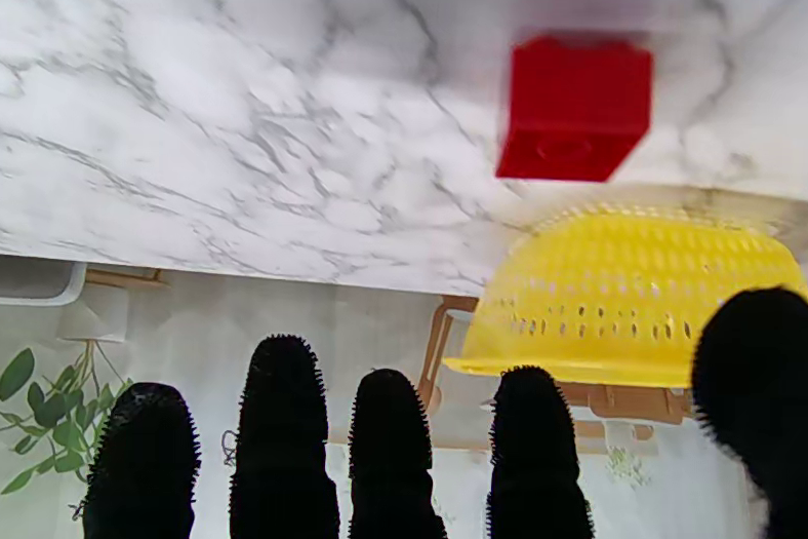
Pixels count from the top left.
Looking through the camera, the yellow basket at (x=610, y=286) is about 22.0 centimeters away.
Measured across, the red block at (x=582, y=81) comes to 3.2 centimeters.
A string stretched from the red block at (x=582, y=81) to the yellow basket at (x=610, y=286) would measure 10.7 centimeters.
